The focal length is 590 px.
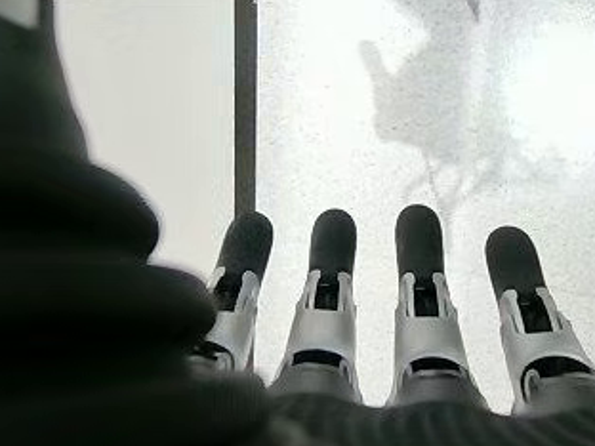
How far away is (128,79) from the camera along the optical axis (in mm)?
437

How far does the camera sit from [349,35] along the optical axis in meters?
0.59

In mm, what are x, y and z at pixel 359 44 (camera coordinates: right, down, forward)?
(64, -184, 597)

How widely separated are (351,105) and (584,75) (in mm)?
236

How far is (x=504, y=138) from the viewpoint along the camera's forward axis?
0.60 meters

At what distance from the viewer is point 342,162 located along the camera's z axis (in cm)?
64.4

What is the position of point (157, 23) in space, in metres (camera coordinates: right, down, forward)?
(-0.107, -0.152, 0.451)

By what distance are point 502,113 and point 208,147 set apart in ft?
0.98

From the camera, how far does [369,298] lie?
0.69m

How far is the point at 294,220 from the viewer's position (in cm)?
67.4

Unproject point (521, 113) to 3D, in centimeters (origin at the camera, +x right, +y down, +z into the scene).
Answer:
(23.0, -11.1, 58.7)

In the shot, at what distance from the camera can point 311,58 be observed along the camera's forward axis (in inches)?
24.10

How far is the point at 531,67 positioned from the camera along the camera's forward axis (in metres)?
0.57

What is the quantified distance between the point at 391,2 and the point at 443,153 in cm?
16.8

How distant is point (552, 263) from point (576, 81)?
0.20 meters

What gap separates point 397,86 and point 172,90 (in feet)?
0.78

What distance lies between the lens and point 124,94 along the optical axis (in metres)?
0.44

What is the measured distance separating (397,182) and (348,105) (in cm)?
9.9
